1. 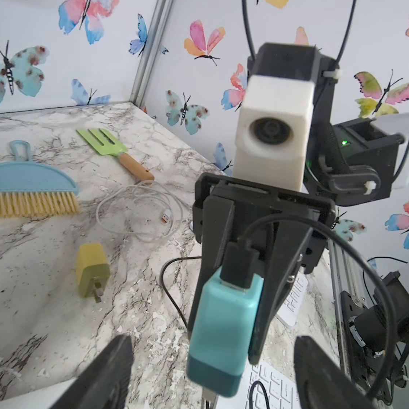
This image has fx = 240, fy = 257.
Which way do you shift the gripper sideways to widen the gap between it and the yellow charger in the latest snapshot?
Right.
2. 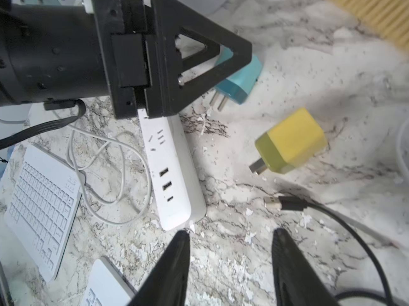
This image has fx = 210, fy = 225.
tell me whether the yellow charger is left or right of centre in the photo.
Right.
